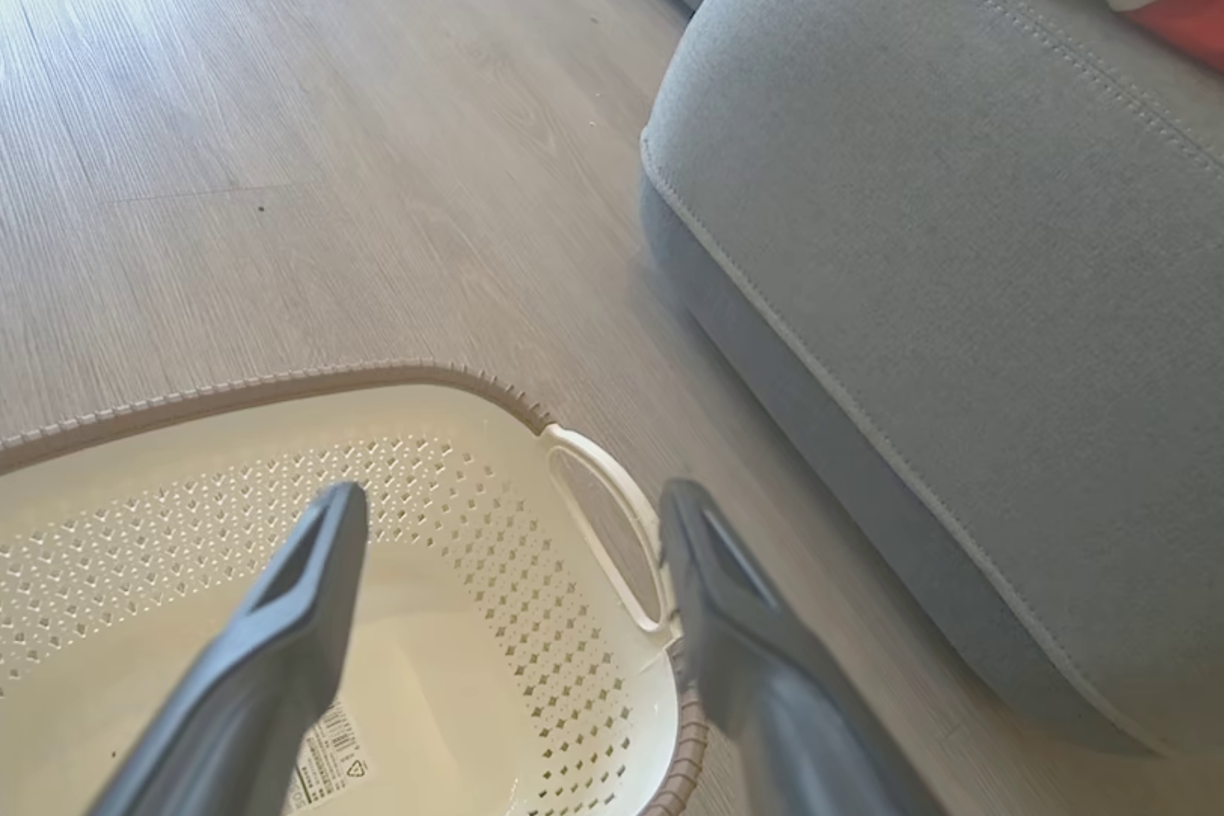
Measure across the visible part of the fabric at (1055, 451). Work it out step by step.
Actual size ≈ 36.5 cm
Edge pixels: (980, 669), (1190, 64)
Size in pixels = √((1190 - 980)² + (669 - 64)²) = 640 px
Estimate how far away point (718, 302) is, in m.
0.57
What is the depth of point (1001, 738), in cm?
51.8
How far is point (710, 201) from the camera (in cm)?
54.1
